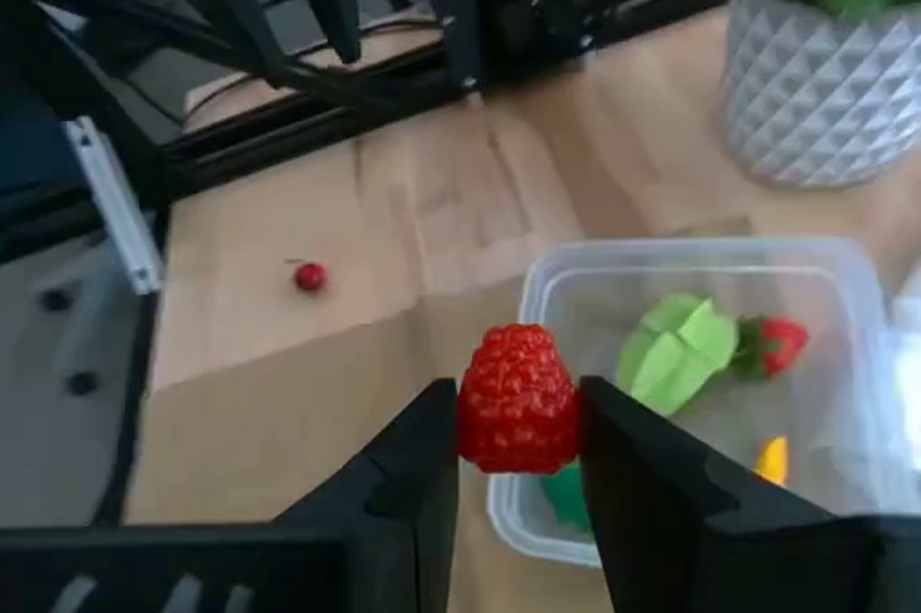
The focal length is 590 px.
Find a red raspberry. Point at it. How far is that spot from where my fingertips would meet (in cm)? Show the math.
Where the fingertips would meet: at (526, 403), depth ≈ 10.9 cm
Red raspberry: at (516, 402), depth ≈ 9.7 cm
Ahead = object depth - fingertip depth = 9.7 - 10.9 = -1.2 cm
Right of the fingertips ≈ -0.3 cm
Down from the fingertips ≈ -0.2 cm
Straight-line distance = sqrt(ahead^2 + right^2 + down^2) = sqrt((-1.2)^2 + (-0.3)^2 + (-0.2)^2) = 1.3 cm
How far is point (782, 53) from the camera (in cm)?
32.9
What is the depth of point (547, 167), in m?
0.468
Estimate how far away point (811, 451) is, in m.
0.300
